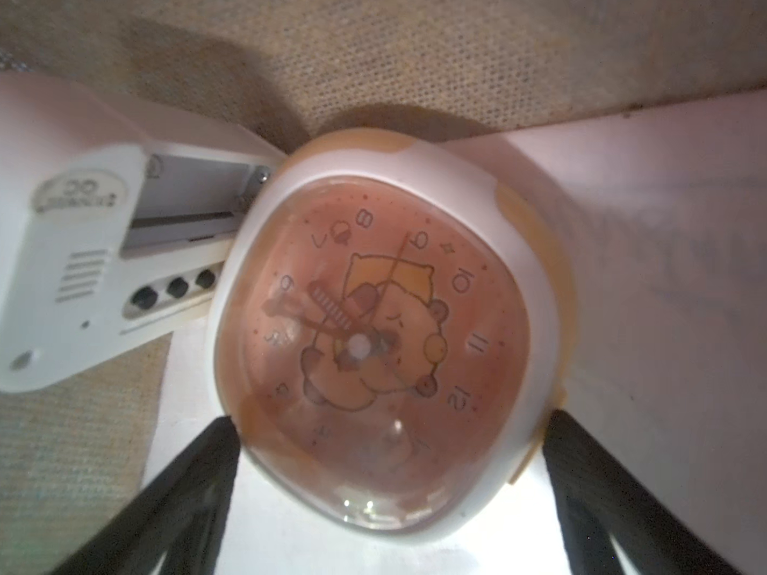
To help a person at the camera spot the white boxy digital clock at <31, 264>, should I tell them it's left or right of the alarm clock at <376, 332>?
left
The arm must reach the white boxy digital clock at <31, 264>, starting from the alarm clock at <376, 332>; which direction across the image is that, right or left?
left
